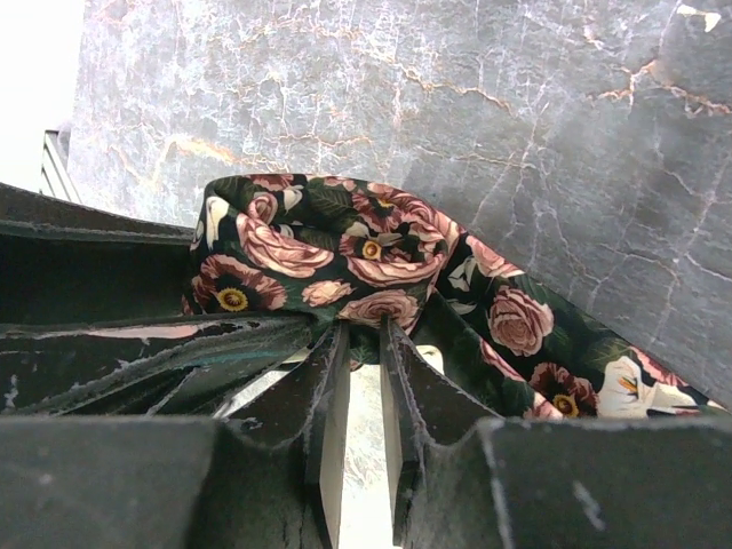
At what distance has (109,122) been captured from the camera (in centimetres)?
38.4

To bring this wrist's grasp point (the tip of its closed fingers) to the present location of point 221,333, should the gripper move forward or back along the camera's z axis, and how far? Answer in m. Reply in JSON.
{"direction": "back", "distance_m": 0.039}

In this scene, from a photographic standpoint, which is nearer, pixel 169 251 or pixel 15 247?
pixel 15 247

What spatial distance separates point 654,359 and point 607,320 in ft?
0.045

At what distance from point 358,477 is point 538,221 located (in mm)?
122

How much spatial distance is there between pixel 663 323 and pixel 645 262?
0.014m

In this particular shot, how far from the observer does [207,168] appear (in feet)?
0.883

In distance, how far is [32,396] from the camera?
7.6 centimetres

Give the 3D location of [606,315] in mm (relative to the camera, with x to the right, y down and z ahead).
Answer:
(59, 10, 121)

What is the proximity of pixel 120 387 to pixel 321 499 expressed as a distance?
0.140 ft

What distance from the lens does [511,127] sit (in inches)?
5.39

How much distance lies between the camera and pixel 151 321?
10.4 centimetres

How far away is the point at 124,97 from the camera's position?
356mm

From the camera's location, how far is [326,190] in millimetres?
144

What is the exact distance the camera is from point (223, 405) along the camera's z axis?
0.425ft

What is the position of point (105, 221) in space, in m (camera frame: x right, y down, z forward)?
(-0.060, -0.012, 0.114)

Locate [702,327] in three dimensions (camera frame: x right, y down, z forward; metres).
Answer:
(0.073, 0.012, 0.106)

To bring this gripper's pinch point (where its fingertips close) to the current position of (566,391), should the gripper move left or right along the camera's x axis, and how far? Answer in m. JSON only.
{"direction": "right", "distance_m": 0.051}

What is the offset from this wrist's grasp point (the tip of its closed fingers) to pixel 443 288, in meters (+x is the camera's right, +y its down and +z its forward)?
(0.025, -0.013, 0.004)

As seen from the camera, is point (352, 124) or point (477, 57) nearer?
point (477, 57)

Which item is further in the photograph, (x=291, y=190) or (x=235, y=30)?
(x=235, y=30)

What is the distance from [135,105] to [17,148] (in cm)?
27.0

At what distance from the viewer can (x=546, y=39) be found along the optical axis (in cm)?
12.8

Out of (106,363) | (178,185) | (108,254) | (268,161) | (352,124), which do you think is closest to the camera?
(106,363)

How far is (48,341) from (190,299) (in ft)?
0.144

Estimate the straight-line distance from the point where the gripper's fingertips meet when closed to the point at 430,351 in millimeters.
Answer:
22

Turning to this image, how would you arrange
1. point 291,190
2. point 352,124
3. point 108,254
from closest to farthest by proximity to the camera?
point 108,254 → point 291,190 → point 352,124
